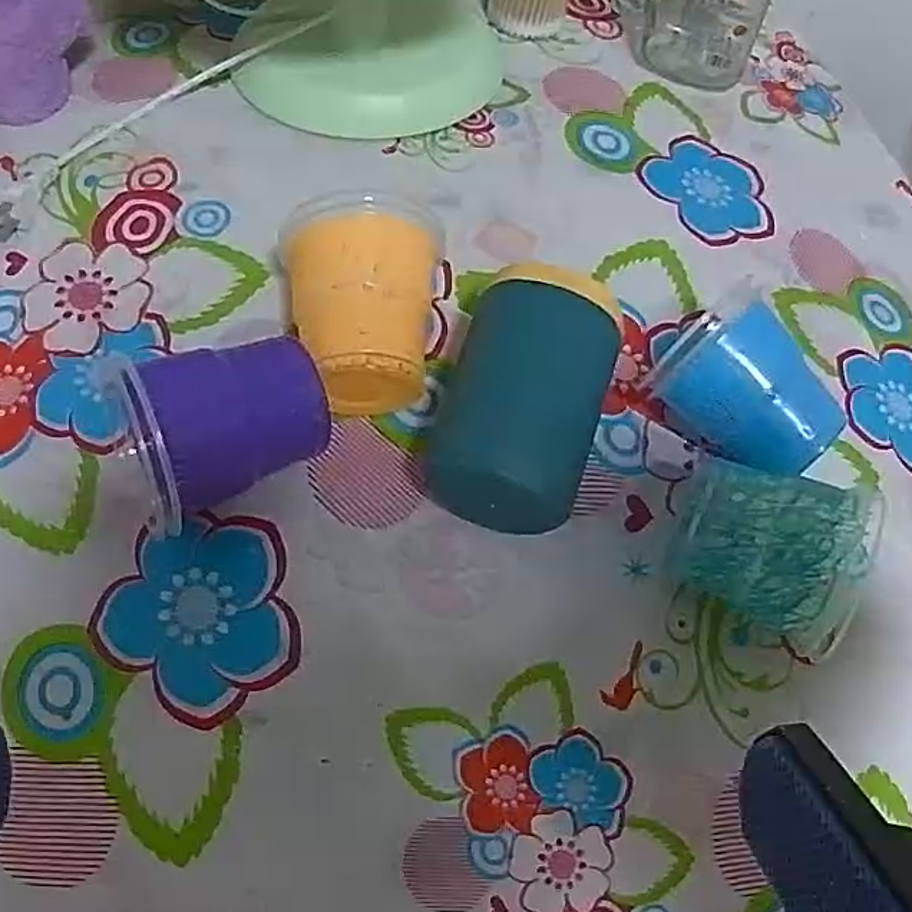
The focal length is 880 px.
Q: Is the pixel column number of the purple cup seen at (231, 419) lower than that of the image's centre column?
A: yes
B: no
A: A
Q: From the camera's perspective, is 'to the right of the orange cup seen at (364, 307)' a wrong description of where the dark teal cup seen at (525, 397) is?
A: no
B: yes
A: A
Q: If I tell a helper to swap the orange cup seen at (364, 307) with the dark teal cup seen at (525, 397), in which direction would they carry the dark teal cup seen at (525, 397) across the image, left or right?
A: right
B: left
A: B
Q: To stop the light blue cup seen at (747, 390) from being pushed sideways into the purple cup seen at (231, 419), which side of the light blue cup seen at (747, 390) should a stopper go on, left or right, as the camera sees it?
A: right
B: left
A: B
